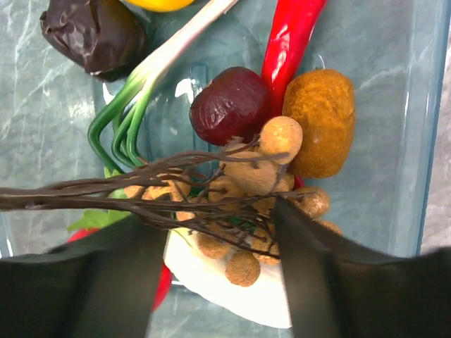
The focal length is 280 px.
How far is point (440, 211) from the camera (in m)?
0.216
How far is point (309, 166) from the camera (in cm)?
16.3
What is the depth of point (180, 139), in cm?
22.6
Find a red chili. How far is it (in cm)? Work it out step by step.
Position in the image: (294, 19)
Edges: (267, 46), (301, 60)
Size in the image = √((301 - 267)² + (60 - 46)²) = 37 px
True size ≈ 2.4 cm
Distance = focal length · true size / size in the image = 280 · 2.4 / 37 = 18.2 cm
